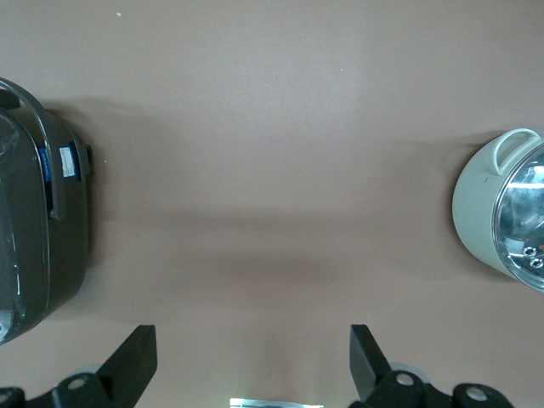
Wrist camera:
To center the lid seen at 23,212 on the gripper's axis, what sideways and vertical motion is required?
312 mm to the left, then 34 mm up
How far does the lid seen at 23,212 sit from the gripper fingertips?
406 mm
